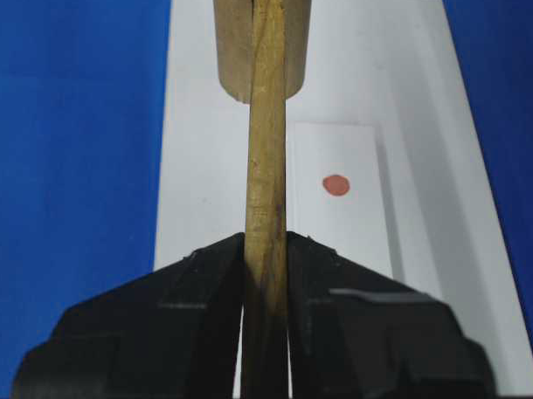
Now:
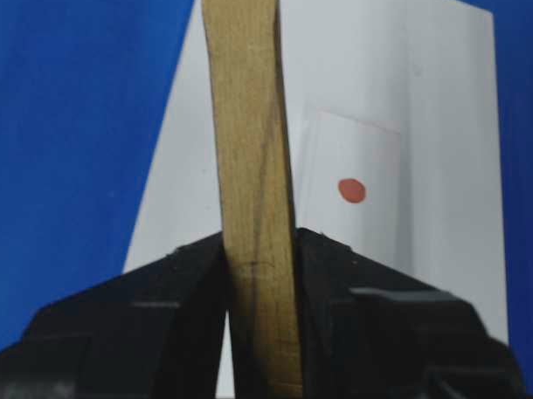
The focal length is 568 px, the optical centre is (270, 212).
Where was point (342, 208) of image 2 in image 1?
[328, 201]
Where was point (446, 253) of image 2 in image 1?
[436, 225]
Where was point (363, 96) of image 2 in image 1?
[337, 102]
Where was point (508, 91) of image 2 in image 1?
[475, 69]
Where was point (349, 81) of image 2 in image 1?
[322, 91]
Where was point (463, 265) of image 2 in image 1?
[455, 233]
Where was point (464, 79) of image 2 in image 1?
[430, 67]
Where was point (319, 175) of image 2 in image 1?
[303, 177]
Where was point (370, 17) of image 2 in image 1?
[333, 31]
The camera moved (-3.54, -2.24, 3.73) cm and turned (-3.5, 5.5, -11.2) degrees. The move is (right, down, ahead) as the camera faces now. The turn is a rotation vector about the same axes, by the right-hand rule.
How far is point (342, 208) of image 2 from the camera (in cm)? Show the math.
In image 1: (328, 201)
Lens distortion: small
Corrected for the turn = (328, 201) rotated by (3.5, -5.5, 11.2) degrees = (278, 173)
Parallax in x = 278 - 342 = -64 px
Pixels from centre = 278 - 270 = 8 px
Depth = (focal length * move right - pixels from centre * move ahead) / parallax = (568 * (-3.54) - 8 * 3.73) / (-64) = (-2010.72 - 29.84) / (-64) = -2040.56 / (-64) = 31.9 cm
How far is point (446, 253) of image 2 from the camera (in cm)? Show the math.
In image 1: (436, 225)
Lens distortion: small
Corrected for the turn = (436, 225) rotated by (3.5, -5.5, 11.2) degrees = (376, 217)
Parallax in x = 376 - 446 = -70 px
Pixels from centre = 376 - 270 = 106 px
Depth = (focal length * move right - pixels from centre * move ahead) / parallax = (568 * (-3.54) - 106 * 3.73) / (-70) = (-2010.72 - 395.38) / (-70) = -2406.1 / (-70) = 34.4 cm
